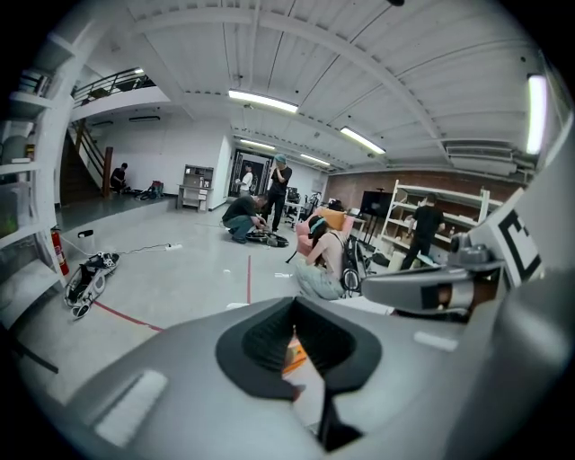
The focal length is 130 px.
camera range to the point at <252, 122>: 3.24m.
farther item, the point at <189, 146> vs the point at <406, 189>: The point at <189, 146>.
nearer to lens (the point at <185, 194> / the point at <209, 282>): The point at <209, 282>.
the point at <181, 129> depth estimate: 2.66m.
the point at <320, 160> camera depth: 4.68m.
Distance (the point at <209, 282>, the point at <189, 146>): 3.93m.
